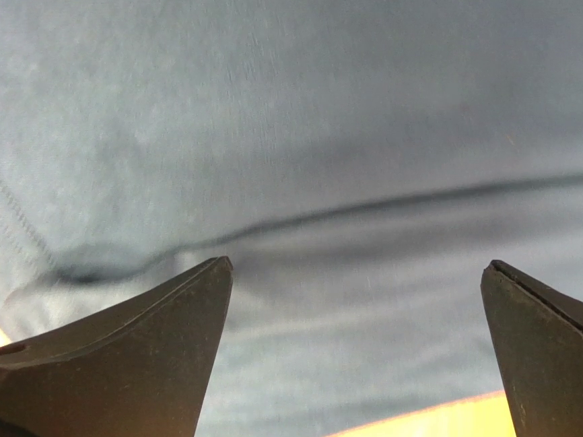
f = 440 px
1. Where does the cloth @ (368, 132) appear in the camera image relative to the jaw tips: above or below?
The cloth @ (368, 132) appears above the jaw tips in the camera image.
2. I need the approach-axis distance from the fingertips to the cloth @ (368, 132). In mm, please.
35 mm from the fingertips.
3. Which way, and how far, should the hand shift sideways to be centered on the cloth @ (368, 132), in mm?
Best guess: 5 mm right.
